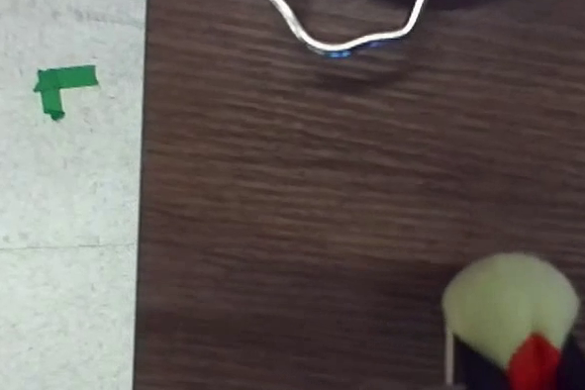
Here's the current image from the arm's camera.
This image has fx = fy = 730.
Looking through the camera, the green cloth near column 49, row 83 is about 85.8 centimetres away.
